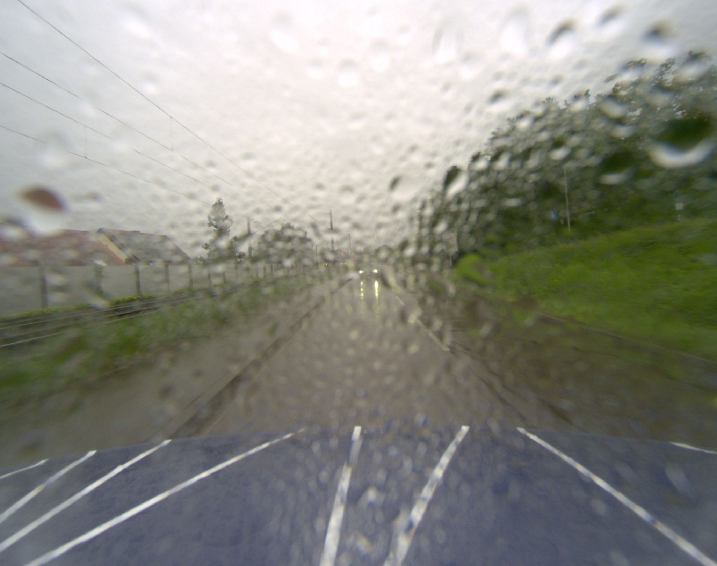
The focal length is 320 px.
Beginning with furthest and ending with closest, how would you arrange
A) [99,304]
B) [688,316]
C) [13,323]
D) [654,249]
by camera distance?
1. [99,304]
2. [13,323]
3. [654,249]
4. [688,316]

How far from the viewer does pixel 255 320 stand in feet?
31.0

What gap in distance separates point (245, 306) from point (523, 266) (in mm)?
9327

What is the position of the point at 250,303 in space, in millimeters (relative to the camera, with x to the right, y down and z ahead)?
(-3296, 621, 9725)

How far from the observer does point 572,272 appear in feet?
31.9

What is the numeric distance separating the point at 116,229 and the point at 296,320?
41882mm

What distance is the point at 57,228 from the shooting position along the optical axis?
30.4 metres

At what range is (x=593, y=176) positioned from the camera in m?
17.2

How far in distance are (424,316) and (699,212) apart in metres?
15.5

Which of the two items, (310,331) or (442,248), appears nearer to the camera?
(310,331)

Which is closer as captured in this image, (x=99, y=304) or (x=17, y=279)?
(x=17, y=279)

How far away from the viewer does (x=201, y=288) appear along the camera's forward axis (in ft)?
76.6

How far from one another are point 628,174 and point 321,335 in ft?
69.1

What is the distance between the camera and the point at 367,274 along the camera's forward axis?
106ft

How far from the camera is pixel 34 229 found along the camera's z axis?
28.1m

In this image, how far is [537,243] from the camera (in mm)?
28896

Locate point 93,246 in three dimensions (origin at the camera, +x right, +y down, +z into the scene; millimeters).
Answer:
(-26932, -3729, 32063)

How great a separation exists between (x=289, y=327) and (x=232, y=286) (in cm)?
2156

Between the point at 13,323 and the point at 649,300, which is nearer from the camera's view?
the point at 649,300

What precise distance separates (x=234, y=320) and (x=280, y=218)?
27911 millimetres

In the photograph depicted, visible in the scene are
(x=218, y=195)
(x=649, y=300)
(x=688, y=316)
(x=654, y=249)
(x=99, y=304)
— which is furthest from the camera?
(x=218, y=195)

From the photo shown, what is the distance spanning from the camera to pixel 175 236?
49238 mm

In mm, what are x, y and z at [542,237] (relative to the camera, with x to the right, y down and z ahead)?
(16156, -4037, 27840)
